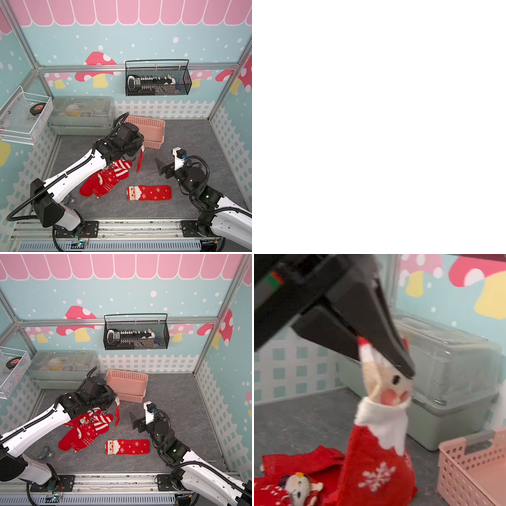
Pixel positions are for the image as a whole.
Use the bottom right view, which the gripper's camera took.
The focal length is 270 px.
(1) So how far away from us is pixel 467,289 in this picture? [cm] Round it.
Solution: Maybe 69 cm.
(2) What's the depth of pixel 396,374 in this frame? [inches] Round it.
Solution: Somewhere near 7 in.
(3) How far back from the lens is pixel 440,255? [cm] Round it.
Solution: 74 cm from the camera.
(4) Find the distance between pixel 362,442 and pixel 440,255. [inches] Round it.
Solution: Approximately 28 in.
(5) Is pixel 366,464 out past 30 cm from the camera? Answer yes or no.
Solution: no
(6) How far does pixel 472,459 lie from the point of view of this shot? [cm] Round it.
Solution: Estimated at 49 cm.
